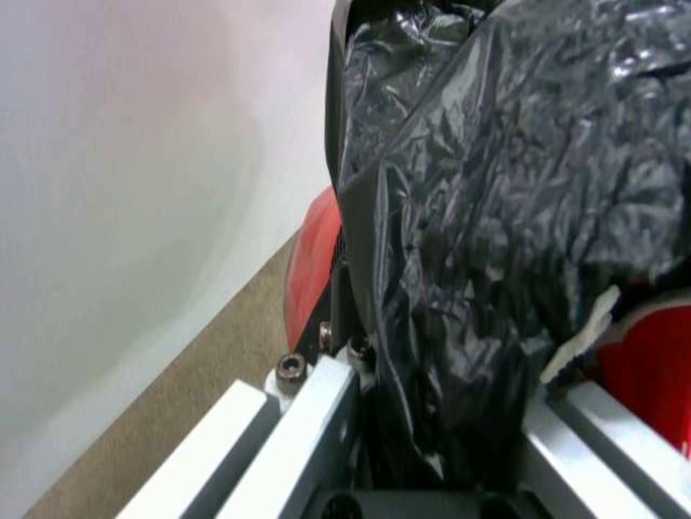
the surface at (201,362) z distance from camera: 51 cm
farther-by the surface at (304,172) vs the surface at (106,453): 13 cm
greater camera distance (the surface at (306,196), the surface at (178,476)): the surface at (306,196)
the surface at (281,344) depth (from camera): 58 cm
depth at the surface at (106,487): 40 cm
